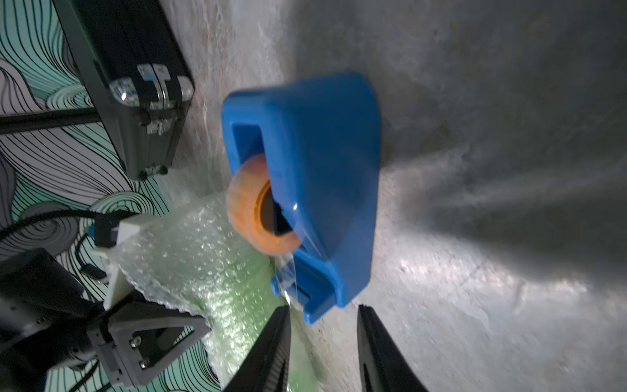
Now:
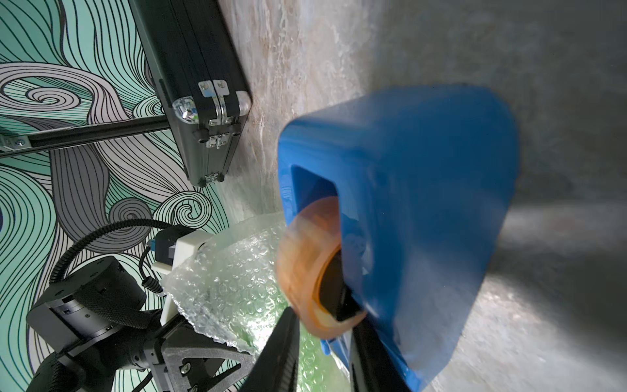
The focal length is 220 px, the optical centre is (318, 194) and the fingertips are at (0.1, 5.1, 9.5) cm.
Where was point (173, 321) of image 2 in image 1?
[119, 304]
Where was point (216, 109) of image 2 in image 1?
[158, 93]
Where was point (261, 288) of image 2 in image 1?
[211, 253]
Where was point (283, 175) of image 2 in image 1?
[227, 135]
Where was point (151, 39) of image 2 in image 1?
[83, 19]
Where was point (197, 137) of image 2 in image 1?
[138, 120]
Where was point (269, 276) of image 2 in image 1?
[218, 241]
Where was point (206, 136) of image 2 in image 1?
[147, 120]
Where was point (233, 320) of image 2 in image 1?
[184, 289]
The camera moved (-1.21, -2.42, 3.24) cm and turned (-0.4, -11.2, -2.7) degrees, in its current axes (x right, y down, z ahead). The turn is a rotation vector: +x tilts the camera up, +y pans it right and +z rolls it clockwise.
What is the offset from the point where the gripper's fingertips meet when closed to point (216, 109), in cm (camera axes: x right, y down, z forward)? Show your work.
Match in image 1: (158, 93)
Lens distortion: small, but non-square pixels can throw off triangulation
Depth ≈ 18.6 cm
Right of the camera ≈ -8.6 cm
Down from the camera ≈ -6.7 cm
Offset = (right, down, depth) − fingertips = (-8.6, -6.7, 18.6) − (0.1, 5.1, 9.5) = (-8.7, -11.8, 9.1) cm
Is that point where the fingertips would close? no
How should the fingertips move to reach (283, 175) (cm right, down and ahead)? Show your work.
Match in image 1: (227, 135)
Lens distortion: small, but non-square pixels can throw off triangulation
Depth ≈ 8.2 cm
Right of the camera = (x − centre x) × depth / focal length = (283 − 318) × 8.2 / 220 = -1.3 cm
Down from the camera = (y − centre y) × depth / focal length = (175 − 194) × 8.2 / 220 = -0.7 cm
Offset = (right, down, depth) − fingertips = (-1.3, -0.7, 8.2) − (0.1, 5.1, 9.5) = (-1.4, -5.8, -1.3) cm
Is that point where the fingertips would close? no
